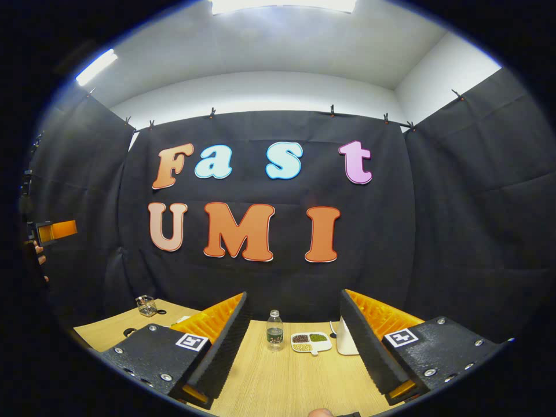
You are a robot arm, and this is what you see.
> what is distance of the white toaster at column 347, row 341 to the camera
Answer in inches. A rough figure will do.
17 in
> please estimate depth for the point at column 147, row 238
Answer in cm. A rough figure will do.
92 cm
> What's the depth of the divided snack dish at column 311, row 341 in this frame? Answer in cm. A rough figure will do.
53 cm
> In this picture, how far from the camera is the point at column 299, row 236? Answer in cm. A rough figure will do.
86 cm
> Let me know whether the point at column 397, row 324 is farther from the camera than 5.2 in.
no
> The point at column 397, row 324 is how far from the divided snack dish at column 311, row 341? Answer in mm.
684 mm
